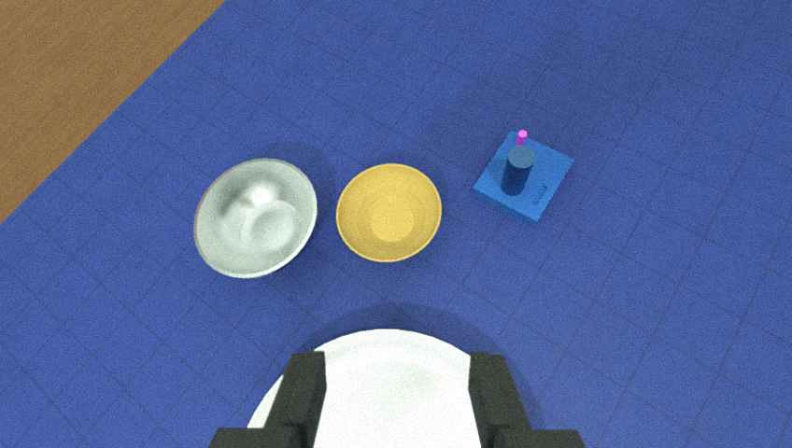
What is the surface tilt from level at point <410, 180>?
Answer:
~48°
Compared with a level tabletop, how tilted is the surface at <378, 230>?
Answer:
~2°
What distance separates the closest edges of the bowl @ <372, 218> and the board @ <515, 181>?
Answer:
~35 mm
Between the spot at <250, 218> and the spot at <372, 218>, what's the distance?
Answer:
~120 mm
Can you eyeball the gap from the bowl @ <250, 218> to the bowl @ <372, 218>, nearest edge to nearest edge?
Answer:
~16 mm
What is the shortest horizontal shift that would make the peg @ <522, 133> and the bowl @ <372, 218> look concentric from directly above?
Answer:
~138 mm
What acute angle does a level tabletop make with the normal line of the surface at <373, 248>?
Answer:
~46°
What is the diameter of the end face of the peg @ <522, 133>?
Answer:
~7 mm
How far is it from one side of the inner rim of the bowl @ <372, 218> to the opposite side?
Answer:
~89 mm
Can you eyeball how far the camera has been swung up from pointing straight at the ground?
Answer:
~22°
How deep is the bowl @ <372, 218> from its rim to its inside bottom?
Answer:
~26 mm
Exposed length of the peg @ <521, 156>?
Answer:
~51 mm
